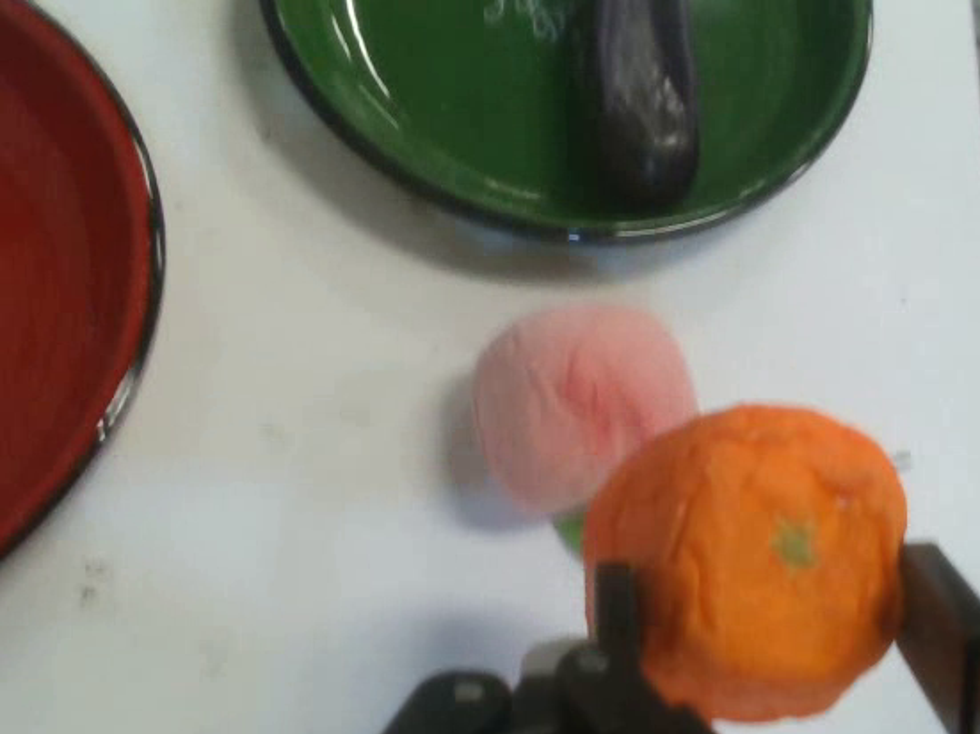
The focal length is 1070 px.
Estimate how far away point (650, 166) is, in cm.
36.4
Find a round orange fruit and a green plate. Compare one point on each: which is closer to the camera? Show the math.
Round orange fruit: at (756, 519), depth ~ 17.1 cm
Green plate: at (459, 96), depth ~ 39.4 cm
Compare the depths: 17.1 < 39.4
Closer to the camera: round orange fruit
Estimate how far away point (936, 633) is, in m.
0.158
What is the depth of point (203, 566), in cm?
33.1
